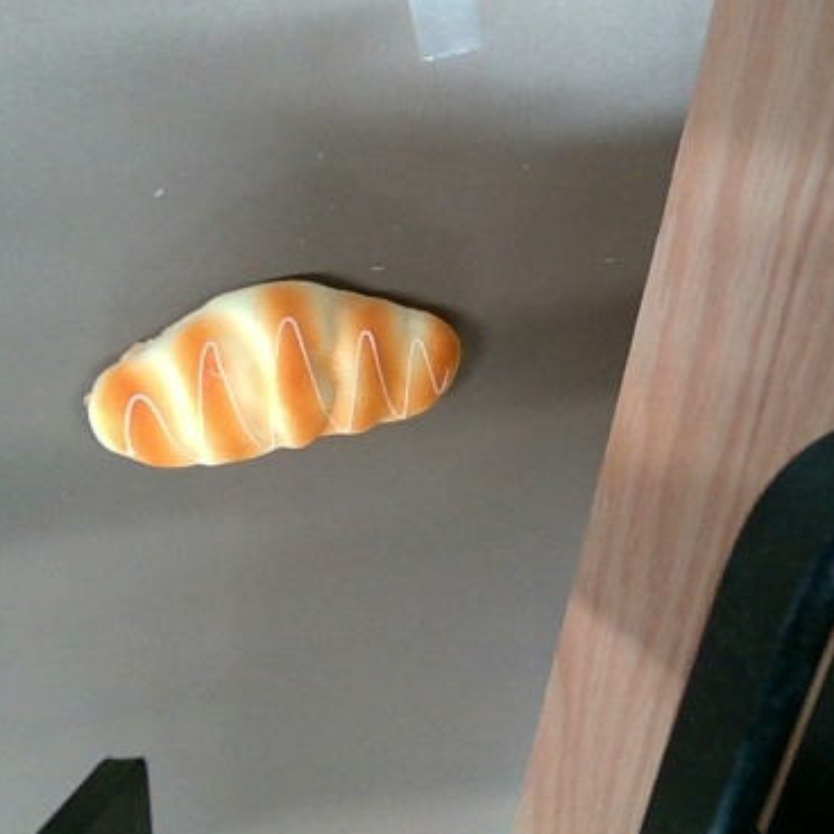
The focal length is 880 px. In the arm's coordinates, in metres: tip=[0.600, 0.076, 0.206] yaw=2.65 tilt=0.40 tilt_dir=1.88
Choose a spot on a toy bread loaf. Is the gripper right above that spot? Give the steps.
Toy bread loaf: at (273, 372)
Where the gripper would land: (290, 402)
Gap right in the picture ≈ -0.005 m
Gap up in the picture ≈ 0.011 m
Picture right, in the arm's axes = (cos(yaw), sin(yaw)) = (cos(2.65), sin(2.65)) = (-0.882, 0.472)
Picture up, in the arm's axes = (-sin(yaw), cos(yaw)) = (-0.472, -0.882)
Move = gap right * picture right + gap up * picture up = -0.005 * (-0.882, 0.472) + 0.011 * (-0.472, -0.882) = (-0.001, -0.012) m
New position = tip + move = (0.600, 0.076) + (-0.001, -0.012) = (0.599, 0.064) m
Length of the move = sqrt((-0.001)^2 + (-0.012)^2) = 0.012 m
Lined up (within 0.02 m)? 0.012 < 0.02, so yes
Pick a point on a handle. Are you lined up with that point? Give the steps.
Handle: at (801, 569)
Where the gripper would land: (290, 402)
Gap right in the picture ≈ 0.036 m
Gap up in the picture ≈ 0.061 m (measured in the arm's xy plane; from this camera angle, the point appears below the landing spot)
Picture right, in the arm's axes = (cos(yaw), sin(yaw)) = (cos(2.65), sin(2.65)) = (-0.882, 0.472)
Picture up, in the arm's axes = (-sin(yaw), cos(yaw)) = (-0.472, -0.882)
Move = gap right * picture right + gap up * picture up = 0.036 * (-0.882, 0.472) + 0.061 * (-0.472, -0.882) = (-0.061, -0.037) m
New position = tip + move = (0.600, 0.076) + (-0.061, -0.037) = (0.539, 0.039) m
Length of the move = sqrt((-0.061)^2 + (-0.037)^2) = 0.071 m
Lined up (within 0.02 m)? 0.071 >= 0.02, so no
